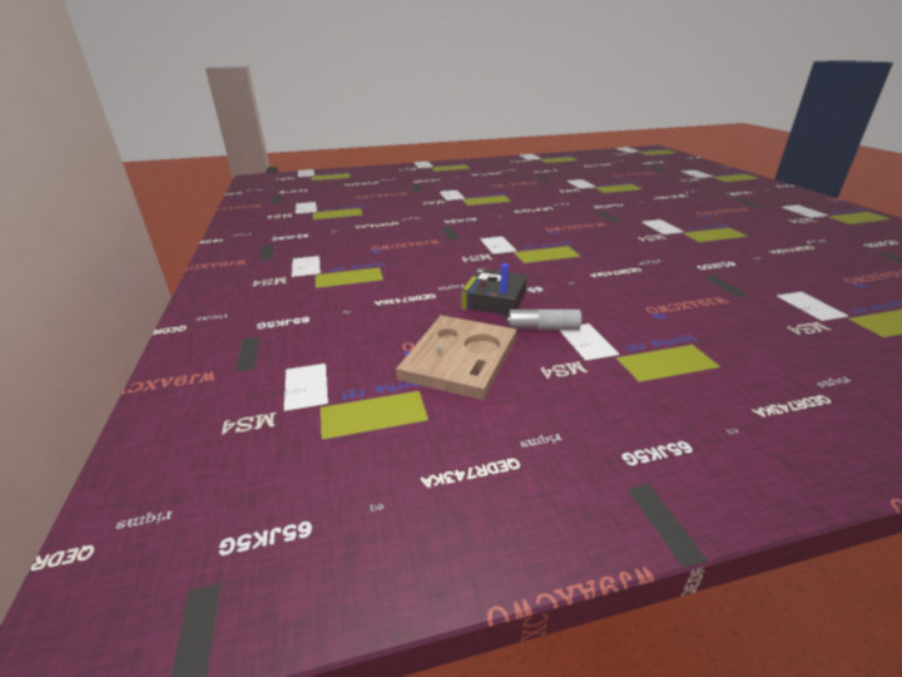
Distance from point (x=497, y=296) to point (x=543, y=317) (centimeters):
6 cm
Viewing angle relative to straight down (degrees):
58 deg
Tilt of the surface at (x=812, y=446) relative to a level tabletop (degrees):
0 deg
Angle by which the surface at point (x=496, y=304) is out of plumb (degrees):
0 deg
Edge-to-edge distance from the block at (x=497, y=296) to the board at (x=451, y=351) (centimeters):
4 cm
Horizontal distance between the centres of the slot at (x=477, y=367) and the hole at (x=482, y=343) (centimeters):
4 cm
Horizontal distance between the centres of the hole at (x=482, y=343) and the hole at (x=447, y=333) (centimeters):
4 cm
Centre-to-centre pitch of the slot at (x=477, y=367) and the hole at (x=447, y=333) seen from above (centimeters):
6 cm
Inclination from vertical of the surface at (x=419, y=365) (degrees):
90 deg
